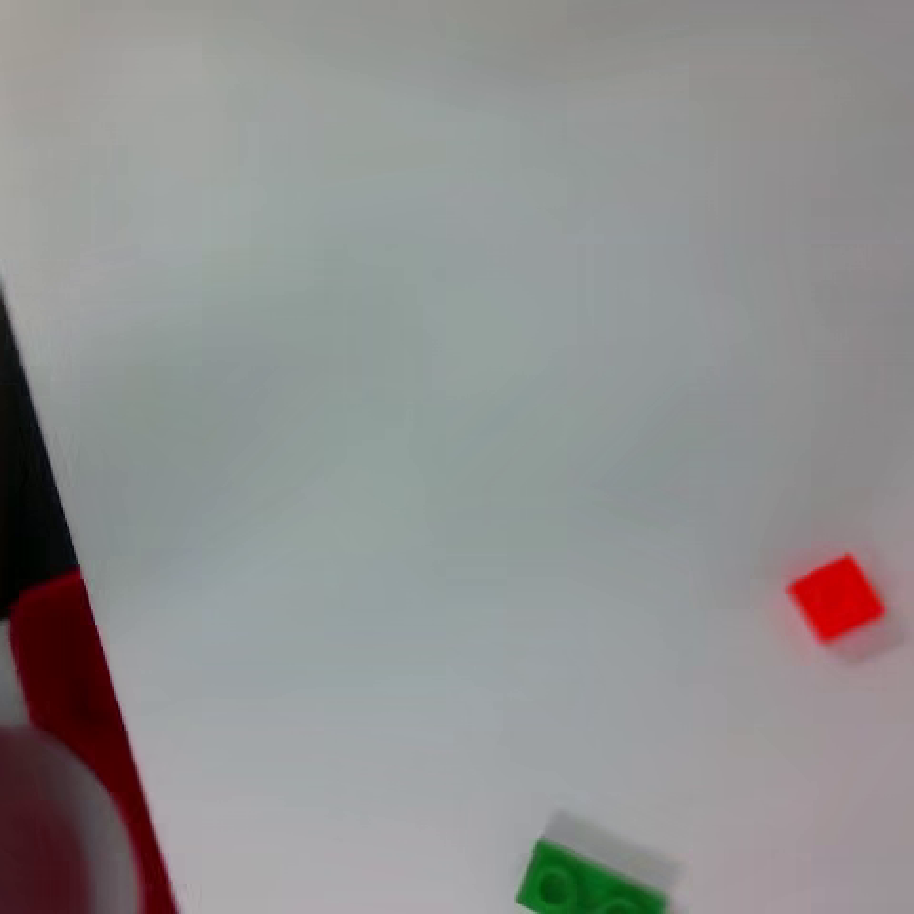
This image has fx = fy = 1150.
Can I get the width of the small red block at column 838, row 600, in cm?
1.6cm.
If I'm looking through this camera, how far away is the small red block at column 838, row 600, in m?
0.274m.
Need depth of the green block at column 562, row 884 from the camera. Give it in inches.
11.0in.
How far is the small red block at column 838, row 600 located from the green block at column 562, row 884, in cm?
9.4cm.
